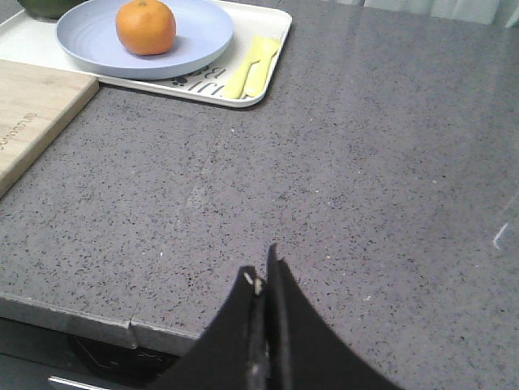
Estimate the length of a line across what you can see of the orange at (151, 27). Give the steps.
Physical size ≈ 7.2 cm
Edge pixels: (116, 27), (175, 27)
Apparent size = 175 - 116 = 59 px
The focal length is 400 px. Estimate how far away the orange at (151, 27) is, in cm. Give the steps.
Distance = focal length · physical size / apparent size = 400 · 7.2 / 59 = 48.8 cm
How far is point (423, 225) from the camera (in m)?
0.355
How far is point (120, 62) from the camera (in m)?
0.522
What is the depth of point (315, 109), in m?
0.473
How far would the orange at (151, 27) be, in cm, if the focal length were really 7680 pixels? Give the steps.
Distance = focal length · physical size / apparent size = 7680 · 7.2 / 59 = 937.2 cm
